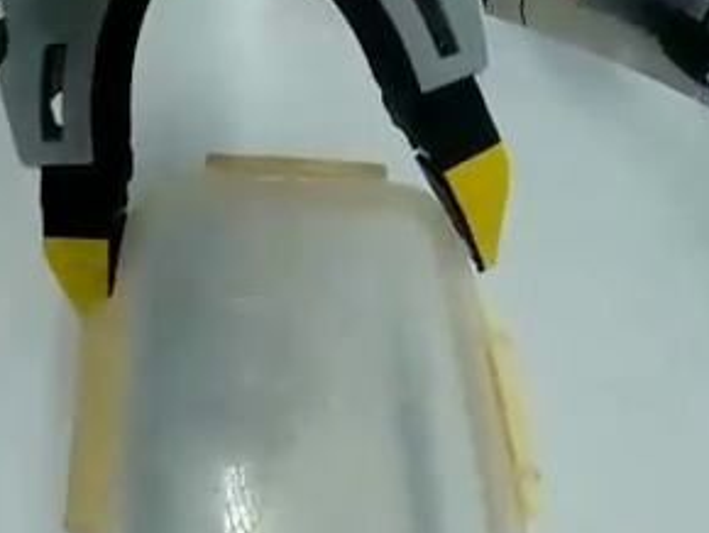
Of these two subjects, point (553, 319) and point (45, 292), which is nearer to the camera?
point (45, 292)

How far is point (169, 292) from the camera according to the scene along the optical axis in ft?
0.56

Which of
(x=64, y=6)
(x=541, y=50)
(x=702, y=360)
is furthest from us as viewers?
(x=541, y=50)

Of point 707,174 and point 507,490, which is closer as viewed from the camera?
point 507,490

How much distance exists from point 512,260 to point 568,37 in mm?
3006

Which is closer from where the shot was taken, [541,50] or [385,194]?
[385,194]

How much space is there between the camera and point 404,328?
0.609 feet

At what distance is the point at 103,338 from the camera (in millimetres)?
148

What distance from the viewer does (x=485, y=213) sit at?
6.16 inches

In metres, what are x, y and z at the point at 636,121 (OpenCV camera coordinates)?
(0.294, -0.169, 0.473)

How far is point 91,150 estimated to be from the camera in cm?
12.7

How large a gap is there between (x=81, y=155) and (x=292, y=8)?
1.222 ft

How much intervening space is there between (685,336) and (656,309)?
2.8 cm

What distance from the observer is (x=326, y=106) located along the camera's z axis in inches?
13.06

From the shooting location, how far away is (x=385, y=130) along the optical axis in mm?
327

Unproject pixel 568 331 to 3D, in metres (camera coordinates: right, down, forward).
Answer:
(0.114, 0.029, 0.257)

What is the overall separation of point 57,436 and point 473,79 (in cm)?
18.8

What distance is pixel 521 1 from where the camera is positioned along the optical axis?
2833mm

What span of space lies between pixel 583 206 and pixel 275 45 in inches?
10.00

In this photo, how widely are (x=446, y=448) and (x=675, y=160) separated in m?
0.45

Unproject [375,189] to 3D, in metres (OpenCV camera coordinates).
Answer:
(0.008, -0.030, 0.201)

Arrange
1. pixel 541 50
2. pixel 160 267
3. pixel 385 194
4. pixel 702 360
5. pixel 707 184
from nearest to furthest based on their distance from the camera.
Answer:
pixel 160 267 < pixel 385 194 < pixel 702 360 < pixel 707 184 < pixel 541 50

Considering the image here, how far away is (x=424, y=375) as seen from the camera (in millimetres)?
179
